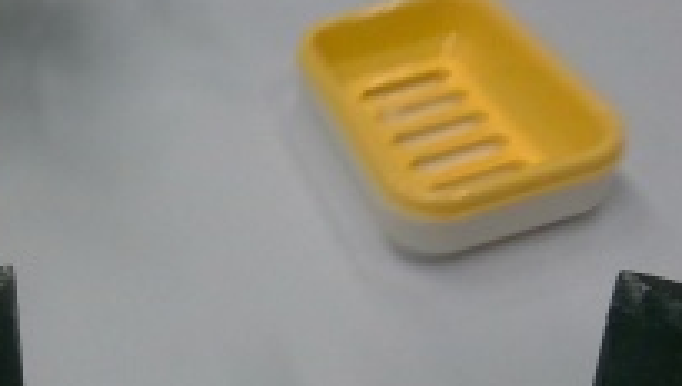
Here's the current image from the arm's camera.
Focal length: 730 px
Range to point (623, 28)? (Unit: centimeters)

39.9 cm

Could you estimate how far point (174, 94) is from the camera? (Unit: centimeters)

37.0 cm

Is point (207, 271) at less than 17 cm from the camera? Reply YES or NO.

NO

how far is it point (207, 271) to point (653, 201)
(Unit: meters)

0.180 m

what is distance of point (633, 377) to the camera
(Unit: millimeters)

87 mm

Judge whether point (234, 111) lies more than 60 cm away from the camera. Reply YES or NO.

NO

